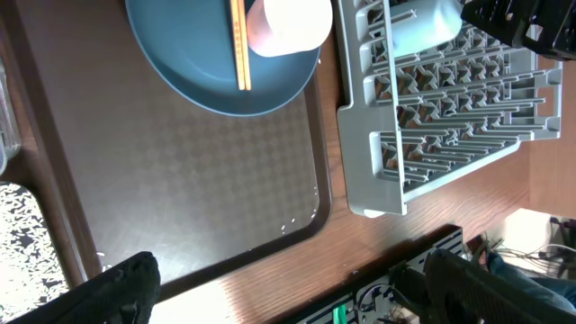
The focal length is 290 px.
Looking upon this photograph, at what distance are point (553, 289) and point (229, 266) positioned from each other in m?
1.965

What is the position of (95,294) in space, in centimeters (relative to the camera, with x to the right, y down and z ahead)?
(-4.5, 3.0, 6.6)

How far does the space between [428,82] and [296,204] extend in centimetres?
31.0

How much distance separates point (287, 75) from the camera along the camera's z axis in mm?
348

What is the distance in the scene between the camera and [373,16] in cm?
35.0

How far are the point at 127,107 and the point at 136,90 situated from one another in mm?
20

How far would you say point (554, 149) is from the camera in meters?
0.716

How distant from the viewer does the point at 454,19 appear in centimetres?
36.8

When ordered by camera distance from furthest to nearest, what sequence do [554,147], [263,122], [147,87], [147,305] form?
[554,147] → [263,122] → [147,87] → [147,305]

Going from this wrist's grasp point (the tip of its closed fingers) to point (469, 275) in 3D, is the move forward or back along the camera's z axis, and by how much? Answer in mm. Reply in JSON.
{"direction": "back", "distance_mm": 21}

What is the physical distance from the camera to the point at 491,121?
61.7 centimetres

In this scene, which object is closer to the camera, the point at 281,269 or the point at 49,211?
the point at 49,211

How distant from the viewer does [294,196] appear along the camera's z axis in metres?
0.401

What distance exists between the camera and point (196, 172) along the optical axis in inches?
13.06

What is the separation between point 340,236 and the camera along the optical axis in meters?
0.455

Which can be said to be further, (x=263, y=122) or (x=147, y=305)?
(x=263, y=122)

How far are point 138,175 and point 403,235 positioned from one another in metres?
0.448

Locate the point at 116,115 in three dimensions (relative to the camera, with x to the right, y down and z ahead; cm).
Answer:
(-17.1, -4.6, 28.7)

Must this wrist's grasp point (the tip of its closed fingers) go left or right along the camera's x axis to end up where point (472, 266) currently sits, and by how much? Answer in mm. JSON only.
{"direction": "right", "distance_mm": 50}

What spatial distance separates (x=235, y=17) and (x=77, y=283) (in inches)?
12.28

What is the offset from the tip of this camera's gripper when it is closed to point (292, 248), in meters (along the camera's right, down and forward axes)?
(0.004, 0.087, 0.316)

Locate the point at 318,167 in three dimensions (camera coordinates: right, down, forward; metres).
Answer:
(0.039, 0.007, 0.412)

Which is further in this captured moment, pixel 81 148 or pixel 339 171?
pixel 339 171

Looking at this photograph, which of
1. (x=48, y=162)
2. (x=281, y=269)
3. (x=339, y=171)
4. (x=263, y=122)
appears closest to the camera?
(x=48, y=162)

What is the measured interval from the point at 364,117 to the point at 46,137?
341 mm

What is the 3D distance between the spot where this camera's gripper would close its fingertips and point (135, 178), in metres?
0.260

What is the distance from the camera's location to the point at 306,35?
11.13 inches
